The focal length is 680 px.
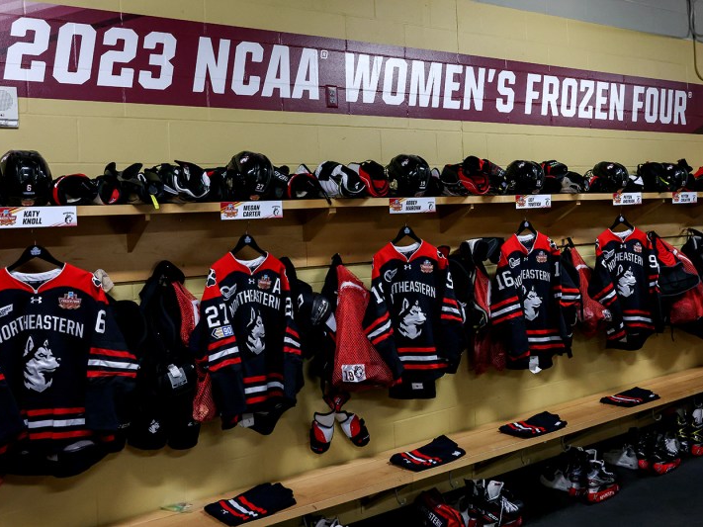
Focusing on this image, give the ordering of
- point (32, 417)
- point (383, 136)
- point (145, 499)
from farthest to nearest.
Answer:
point (383, 136)
point (145, 499)
point (32, 417)

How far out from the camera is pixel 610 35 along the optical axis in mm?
4072

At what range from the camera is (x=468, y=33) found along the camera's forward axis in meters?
3.48

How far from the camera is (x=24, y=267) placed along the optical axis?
96.4 inches

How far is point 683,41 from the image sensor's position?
446cm

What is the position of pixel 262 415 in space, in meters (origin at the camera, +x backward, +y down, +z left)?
(-2.70, 0.61, 0.36)

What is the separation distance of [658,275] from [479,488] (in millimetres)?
1636

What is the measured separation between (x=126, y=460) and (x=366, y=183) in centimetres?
144

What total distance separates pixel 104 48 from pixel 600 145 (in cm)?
286

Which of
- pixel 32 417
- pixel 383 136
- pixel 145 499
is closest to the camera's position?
pixel 32 417

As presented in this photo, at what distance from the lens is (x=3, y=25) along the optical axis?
7.76 feet

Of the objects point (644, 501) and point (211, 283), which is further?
point (644, 501)

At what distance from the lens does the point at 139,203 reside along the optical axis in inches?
92.2

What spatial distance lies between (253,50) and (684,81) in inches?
122

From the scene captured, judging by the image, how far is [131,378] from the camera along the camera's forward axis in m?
2.30

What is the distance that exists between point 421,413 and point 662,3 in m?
3.11

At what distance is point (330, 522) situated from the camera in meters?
2.88

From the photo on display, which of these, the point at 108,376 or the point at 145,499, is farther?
the point at 145,499

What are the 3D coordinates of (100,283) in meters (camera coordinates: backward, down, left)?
(-2.39, 0.07, 0.88)

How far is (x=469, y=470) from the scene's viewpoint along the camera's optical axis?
356cm

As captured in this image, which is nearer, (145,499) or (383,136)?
(145,499)

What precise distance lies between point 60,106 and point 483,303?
2.03m

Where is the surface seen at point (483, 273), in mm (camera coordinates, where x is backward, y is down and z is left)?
(-3345, 49, -656)
